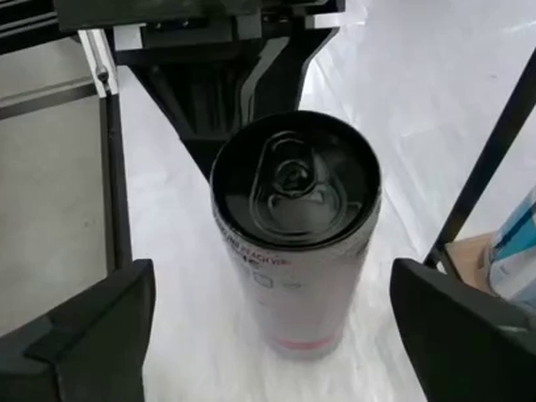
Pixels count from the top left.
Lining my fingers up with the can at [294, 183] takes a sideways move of 9mm to the right.
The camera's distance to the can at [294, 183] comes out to 138mm.
